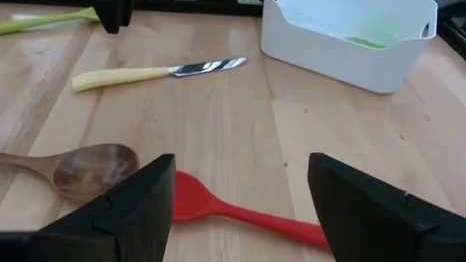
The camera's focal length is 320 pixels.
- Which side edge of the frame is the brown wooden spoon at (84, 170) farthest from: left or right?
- right
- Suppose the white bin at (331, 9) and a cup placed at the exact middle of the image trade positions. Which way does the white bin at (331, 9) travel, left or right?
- left
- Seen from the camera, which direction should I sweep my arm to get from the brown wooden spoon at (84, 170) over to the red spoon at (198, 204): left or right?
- right
